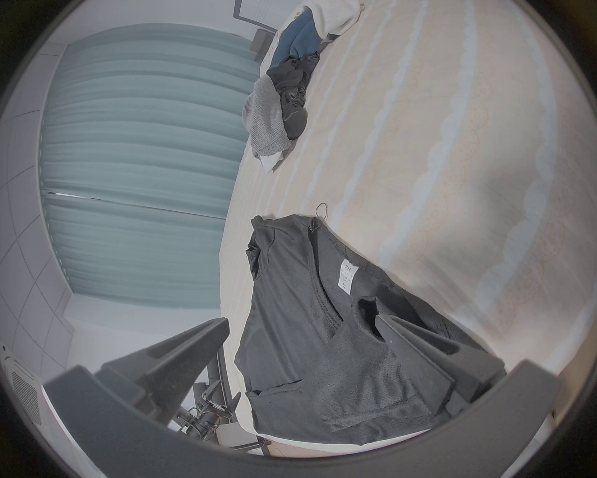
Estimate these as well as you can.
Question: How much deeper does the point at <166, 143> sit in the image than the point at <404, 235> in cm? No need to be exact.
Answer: Approx. 89cm.

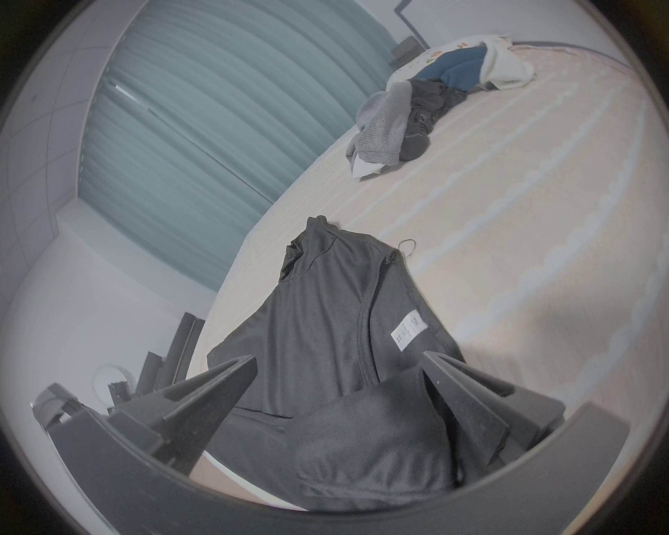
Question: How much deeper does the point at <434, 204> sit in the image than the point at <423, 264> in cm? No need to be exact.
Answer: Approx. 3cm.

